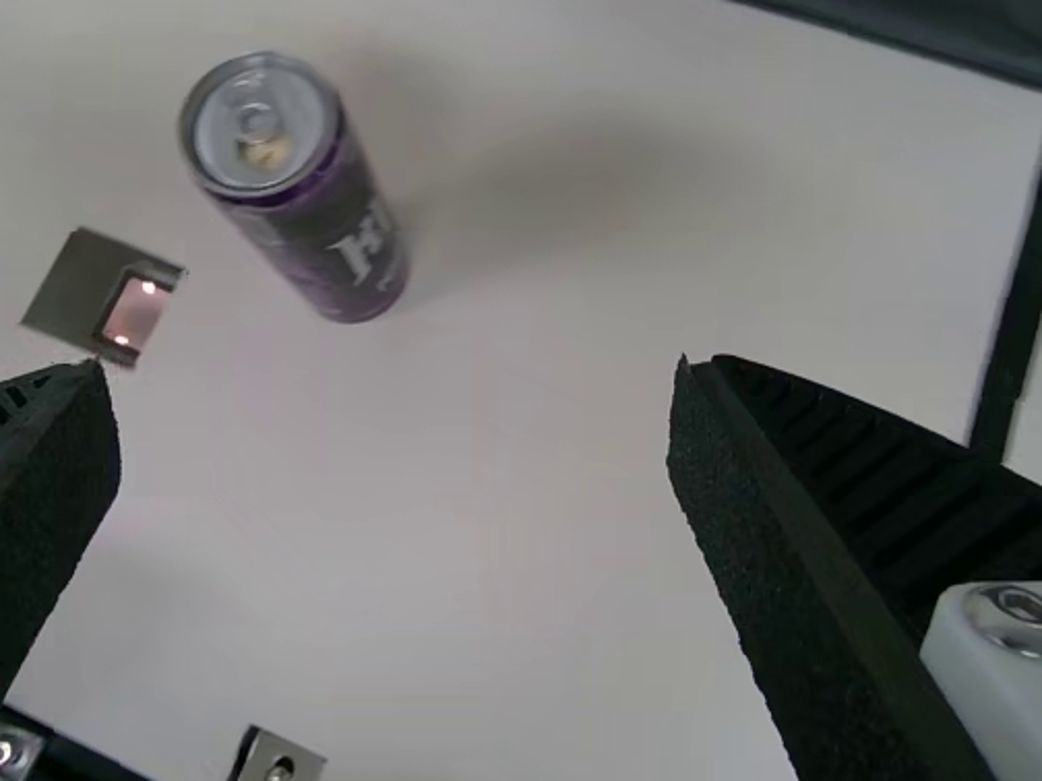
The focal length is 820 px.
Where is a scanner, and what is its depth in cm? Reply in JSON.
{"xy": [79, 296], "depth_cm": 42.1}
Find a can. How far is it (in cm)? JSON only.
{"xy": [298, 197], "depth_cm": 26.8}
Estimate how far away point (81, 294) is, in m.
0.42
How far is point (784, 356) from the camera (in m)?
0.38
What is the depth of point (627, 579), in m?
0.36
